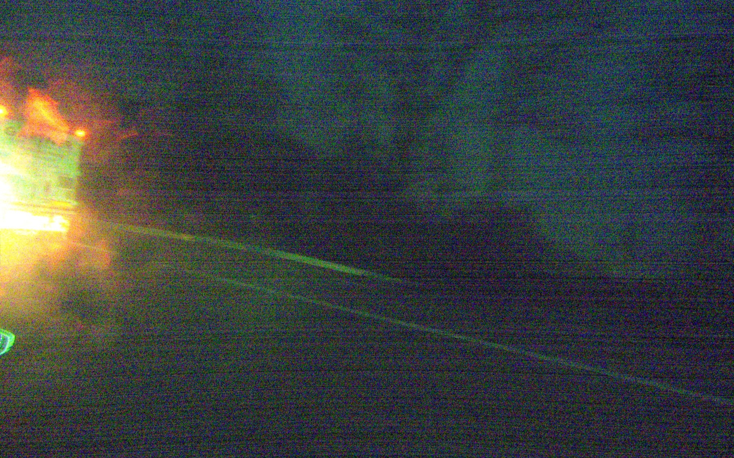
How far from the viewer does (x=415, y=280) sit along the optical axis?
22379mm

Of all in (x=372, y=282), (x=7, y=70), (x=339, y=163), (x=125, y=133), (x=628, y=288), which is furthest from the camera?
(x=628, y=288)

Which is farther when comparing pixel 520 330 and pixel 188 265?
pixel 188 265

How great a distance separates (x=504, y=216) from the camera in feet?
74.0

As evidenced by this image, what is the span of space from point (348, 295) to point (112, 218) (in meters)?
9.85

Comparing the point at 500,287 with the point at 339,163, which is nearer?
the point at 500,287

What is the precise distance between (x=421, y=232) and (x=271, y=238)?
37460 millimetres

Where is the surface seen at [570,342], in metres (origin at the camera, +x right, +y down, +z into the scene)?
(4.11, 2.03, 7.67)

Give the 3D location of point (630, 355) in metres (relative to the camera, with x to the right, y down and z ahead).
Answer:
(4.84, 2.08, 6.98)

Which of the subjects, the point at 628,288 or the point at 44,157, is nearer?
the point at 44,157

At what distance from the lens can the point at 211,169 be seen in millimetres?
49286

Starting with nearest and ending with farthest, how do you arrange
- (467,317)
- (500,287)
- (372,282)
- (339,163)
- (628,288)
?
(467,317) < (372,282) < (500,287) < (339,163) < (628,288)

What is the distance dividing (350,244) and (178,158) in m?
26.6

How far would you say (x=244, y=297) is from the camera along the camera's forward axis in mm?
7907

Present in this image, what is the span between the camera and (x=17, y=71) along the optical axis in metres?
11.2

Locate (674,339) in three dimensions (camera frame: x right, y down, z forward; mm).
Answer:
(9607, 3030, 11842)

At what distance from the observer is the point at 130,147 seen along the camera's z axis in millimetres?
14072

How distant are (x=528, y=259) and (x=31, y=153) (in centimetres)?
2197

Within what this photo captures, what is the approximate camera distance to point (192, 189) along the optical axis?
4803 cm

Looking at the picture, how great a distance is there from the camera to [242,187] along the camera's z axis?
1681 inches

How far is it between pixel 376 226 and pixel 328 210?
343cm

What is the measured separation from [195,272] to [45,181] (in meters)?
6.48

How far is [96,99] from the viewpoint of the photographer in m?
13.0
